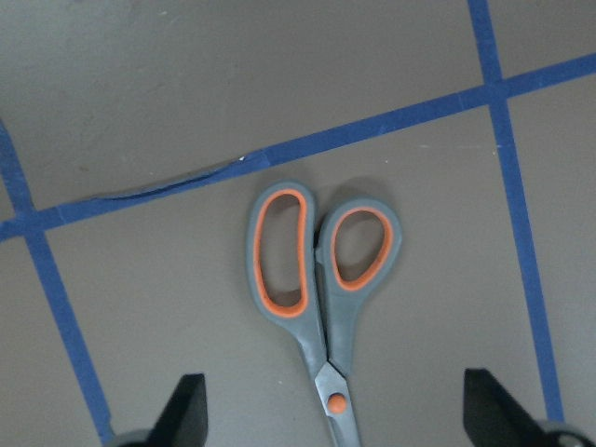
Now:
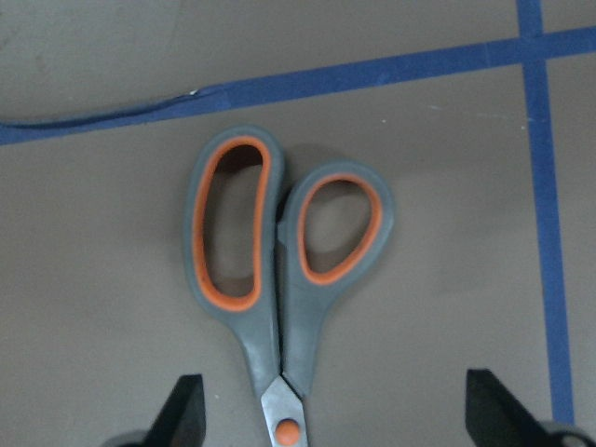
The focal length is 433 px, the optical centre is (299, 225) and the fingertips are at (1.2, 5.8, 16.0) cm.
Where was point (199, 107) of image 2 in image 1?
[247, 168]
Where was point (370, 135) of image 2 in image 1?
[377, 173]
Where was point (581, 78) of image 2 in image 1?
[535, 109]
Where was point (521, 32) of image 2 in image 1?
[485, 80]
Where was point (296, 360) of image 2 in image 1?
[338, 349]
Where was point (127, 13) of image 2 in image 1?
[186, 106]
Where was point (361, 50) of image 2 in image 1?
[364, 110]
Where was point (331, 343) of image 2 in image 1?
[364, 333]
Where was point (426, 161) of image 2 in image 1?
[421, 188]
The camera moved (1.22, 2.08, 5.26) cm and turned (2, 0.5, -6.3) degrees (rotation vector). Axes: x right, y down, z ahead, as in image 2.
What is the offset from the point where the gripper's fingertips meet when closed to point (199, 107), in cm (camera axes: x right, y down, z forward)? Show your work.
Match in image 1: (247, 168)
Lens distortion: small
Without the rotation = (247, 168) rotated by (-2, -0.5, 6.3) degrees = (249, 178)
Parallax in y = 178 - 107 = 71 px
Pixels from centre = 178 - 225 = -47 px
Depth = (focal length · move down - pixels from centre · move ahead) / parallax = (433 · 2.08 - (-47) · 5.26) / 71 = (900.64 - (-247.22)) / 71 = 1147.86 / 71 = 16.2 cm
Right of the camera = (x - centre x) · depth / focal length = (199 - 299) · 16.2 / 433 = -3.7 cm
Down from the camera = (y - centre y) · depth / focal length = (107 - 225) · 16.2 / 433 = -4.4 cm
From the fingertips = (right, down, depth) - fingertips = (-3.7, -4.4, 16.2) - (1.2, 5.8, 16.0) = (-4.9, -10.2, 0.2) cm
Between the fingers? no
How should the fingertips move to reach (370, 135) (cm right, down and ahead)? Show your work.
Match in image 1: (377, 173)
Lens distortion: small
Without the rotation = (377, 173) rotated by (-2, -0.5, 6.3) degrees = (377, 197)
Parallax in y = 197 - 135 = 62 px
Pixels from centre = 197 - 225 = -28 px
Depth = (focal length · move down - pixels from centre · move ahead) / parallax = (433 · 2.08 - (-28) · 5.26) / 62 = (900.64 - (-147.28)) / 62 = 1047.92 / 62 = 16.9 cm
Right of the camera = (x - centre x) · depth / focal length = (370 - 299) · 16.9 / 433 = 2.8 cm
Down from the camera = (y - centre y) · depth / focal length = (135 - 225) · 16.9 / 433 = -3.5 cm
From the fingertips = (right, down, depth) - fingertips = (2.8, -3.5, 16.9) - (1.2, 5.8, 16.0) = (1.6, -9.3, 0.9) cm
Between the fingers? no
